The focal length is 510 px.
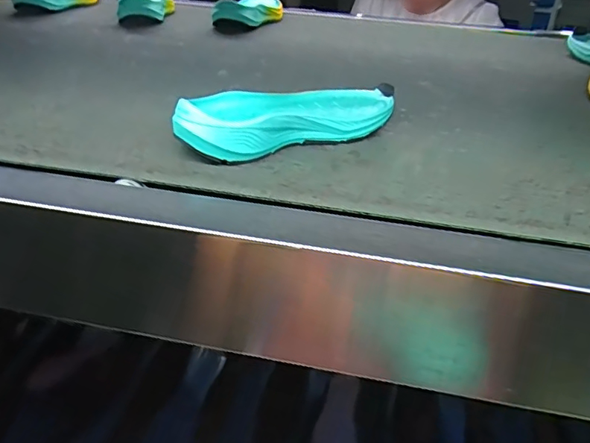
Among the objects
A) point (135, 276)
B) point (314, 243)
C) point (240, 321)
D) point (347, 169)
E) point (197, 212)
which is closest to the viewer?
point (314, 243)

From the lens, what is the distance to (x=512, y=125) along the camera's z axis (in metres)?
0.503

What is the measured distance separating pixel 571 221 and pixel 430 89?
1.003 ft

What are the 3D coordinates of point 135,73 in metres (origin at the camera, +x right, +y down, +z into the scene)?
(-0.185, -0.172, 0.592)

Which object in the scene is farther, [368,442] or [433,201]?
[368,442]

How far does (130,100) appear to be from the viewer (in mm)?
513

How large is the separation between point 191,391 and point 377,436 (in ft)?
0.929

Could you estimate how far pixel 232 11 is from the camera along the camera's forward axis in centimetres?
80.8

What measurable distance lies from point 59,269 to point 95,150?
31.1cm

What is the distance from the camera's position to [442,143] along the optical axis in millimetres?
453

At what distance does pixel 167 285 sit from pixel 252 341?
165mm

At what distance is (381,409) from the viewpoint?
0.756 metres

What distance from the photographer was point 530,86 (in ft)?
2.055

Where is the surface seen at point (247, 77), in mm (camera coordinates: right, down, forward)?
(-56, -171, 605)

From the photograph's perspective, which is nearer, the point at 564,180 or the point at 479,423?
the point at 564,180

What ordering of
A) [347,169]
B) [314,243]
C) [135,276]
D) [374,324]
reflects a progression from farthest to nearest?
[135,276], [374,324], [347,169], [314,243]

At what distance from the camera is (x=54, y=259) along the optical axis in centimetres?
65.0

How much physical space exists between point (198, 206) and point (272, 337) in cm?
31.4

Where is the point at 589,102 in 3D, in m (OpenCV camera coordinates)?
(0.333, -0.134, 0.577)

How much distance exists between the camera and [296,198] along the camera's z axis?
0.350 m

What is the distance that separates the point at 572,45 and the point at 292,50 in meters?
0.434

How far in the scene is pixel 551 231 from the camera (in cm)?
32.9

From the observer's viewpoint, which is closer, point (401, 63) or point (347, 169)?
point (347, 169)
